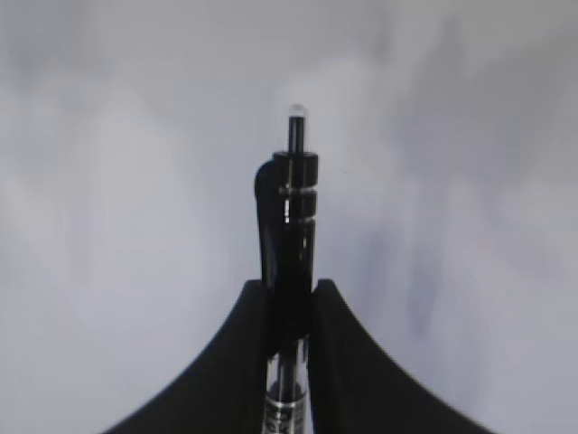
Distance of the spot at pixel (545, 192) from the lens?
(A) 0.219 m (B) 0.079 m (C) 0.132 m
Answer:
A
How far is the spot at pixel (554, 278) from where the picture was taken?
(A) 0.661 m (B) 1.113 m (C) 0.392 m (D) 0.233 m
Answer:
D
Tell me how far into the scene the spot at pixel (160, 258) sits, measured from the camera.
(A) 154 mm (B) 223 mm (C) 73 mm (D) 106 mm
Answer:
B
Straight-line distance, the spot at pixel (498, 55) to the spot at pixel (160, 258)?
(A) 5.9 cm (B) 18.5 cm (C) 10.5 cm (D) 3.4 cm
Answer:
B
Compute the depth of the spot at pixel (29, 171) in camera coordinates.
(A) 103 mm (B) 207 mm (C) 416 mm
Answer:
B
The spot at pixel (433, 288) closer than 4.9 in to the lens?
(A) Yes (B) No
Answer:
B
